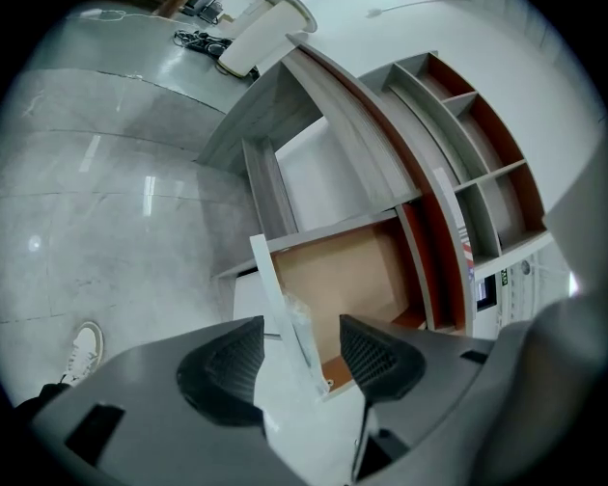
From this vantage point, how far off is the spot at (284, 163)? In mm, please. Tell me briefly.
About 817 mm.
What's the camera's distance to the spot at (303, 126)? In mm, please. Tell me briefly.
Close to 642 mm.
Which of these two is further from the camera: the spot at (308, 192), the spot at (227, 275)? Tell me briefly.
Farther: the spot at (308, 192)
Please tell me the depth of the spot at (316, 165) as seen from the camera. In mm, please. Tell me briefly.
Close to 700 mm.
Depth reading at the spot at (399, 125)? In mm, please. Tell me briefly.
175 mm.
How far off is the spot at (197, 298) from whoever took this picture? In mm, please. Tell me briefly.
Around 474 mm.
